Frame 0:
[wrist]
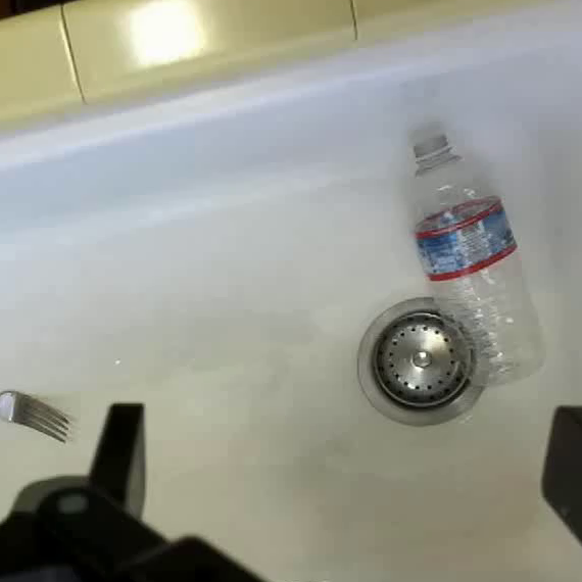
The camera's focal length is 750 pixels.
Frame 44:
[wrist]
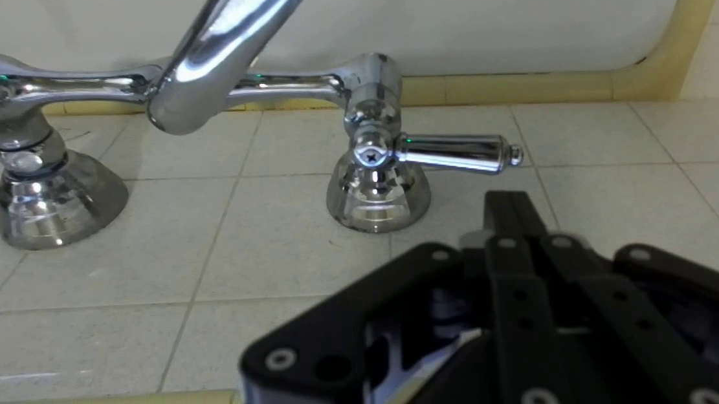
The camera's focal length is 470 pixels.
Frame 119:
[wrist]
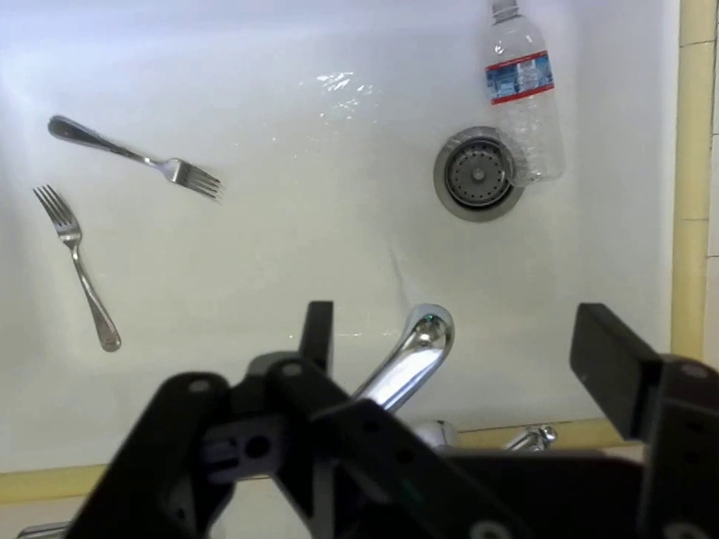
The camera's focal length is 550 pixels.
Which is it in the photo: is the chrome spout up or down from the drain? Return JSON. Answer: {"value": "down"}
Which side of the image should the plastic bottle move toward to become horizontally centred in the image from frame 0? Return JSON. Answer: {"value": "left"}
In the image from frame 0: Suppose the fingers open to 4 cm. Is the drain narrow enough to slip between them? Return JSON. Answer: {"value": false}
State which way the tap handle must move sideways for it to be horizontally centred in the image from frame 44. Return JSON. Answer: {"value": "left"}
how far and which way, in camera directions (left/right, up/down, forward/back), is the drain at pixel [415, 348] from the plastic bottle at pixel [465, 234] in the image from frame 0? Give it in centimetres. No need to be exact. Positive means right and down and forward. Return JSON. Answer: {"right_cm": -1, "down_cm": 8, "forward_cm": 8}
